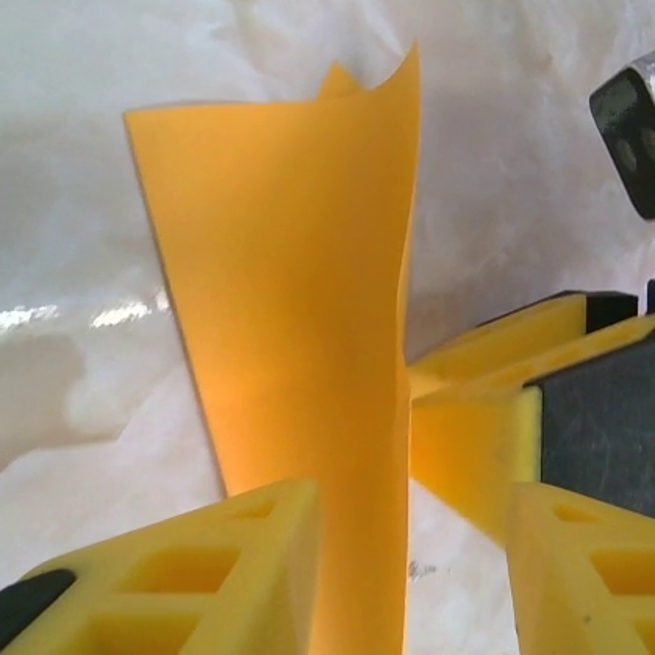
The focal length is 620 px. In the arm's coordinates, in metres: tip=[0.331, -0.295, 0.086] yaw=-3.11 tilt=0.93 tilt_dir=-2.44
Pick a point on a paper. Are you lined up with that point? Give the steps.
Paper: pixel (288, 282)
Where the gripper would land if it went straight down: (194, 445)
Error right in the image ≈ 0.022 m
Error up in the image ≈ 0.039 m
Image right, in the arm's axes = (cos(yaw), sin(yaw)) = (cos(-3.11), sin(-3.11)) = (-1.000, -0.032)
Image up, in the arm's axes = (-sin(yaw), cos(yaw)) = (0.032, -1.000)
Move = error right * image right + error up * image up = 0.022 * (-1.000, -0.032) + 0.039 * (0.032, -1.000) = (-0.021, -0.040) m
Goal = tip + move = (0.331, -0.295) + (-0.021, -0.040) = (0.310, -0.335) m
Distance to move = sqrt((-0.021)^2 + (-0.040)^2) = 0.045 m
Lined up (within 0.02 m)? 0.045 >= 0.02, so no
